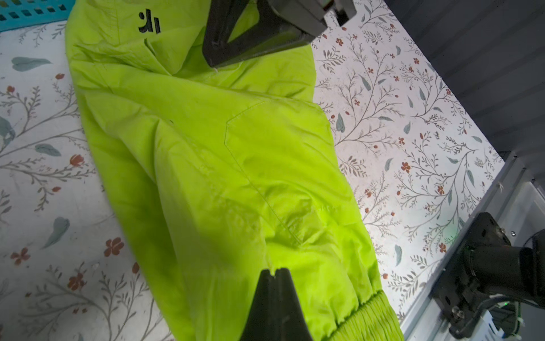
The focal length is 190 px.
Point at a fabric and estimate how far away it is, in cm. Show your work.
Position in the image: (250, 159)
Opposite edges: (114, 210), (333, 140)
Span in pixels = sqrt((333 - 114)**2 + (210 - 140)**2) = 230 px
Physical span ~ 24.7 cm
Depth = focal length * physical span / span in pixels = 190 * 24.7 / 230 = 20.4 cm
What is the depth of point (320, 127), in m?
0.24
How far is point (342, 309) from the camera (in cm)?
18.3
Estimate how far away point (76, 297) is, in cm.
17.0
